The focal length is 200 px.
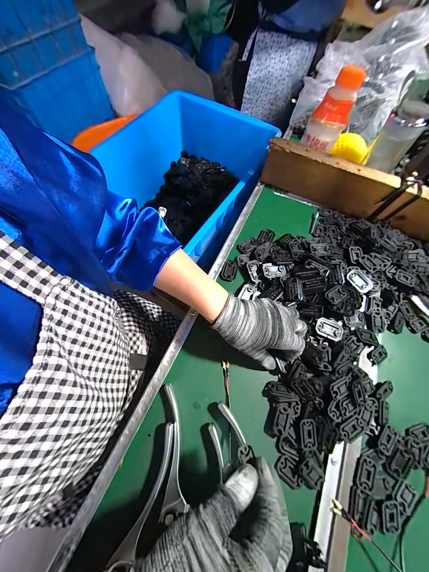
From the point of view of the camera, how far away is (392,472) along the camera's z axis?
0.899 feet

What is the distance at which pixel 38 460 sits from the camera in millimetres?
153

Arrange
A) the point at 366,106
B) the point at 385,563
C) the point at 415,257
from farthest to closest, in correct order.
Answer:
the point at 366,106 → the point at 415,257 → the point at 385,563

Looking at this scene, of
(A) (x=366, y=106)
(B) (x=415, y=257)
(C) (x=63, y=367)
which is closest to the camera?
(C) (x=63, y=367)

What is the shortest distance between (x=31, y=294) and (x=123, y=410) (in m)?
0.230

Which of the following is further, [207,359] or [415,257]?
[415,257]

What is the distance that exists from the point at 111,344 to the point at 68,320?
0.062 meters

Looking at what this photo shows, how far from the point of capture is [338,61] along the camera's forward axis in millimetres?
537

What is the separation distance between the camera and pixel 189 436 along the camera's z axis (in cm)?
28.3

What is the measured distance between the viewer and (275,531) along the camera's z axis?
15.9 centimetres

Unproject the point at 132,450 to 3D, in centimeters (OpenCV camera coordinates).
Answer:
(-10.9, 21.8, 27.0)

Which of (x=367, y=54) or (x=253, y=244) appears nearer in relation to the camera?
(x=253, y=244)

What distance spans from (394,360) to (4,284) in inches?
20.16

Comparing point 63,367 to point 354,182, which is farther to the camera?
point 354,182

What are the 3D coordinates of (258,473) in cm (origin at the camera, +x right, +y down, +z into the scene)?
(4.2, 17.6, 19.1)

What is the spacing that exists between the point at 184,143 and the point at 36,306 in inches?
33.90

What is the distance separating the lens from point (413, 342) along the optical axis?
14.14 inches

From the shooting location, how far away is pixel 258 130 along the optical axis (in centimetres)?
63.7

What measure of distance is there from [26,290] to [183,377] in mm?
231

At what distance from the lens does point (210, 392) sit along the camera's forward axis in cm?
30.7

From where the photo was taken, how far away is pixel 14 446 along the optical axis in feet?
0.461

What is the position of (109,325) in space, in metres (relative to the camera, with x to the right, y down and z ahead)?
(-0.119, 0.044, 0.229)

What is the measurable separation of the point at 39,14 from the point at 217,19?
160.9 cm
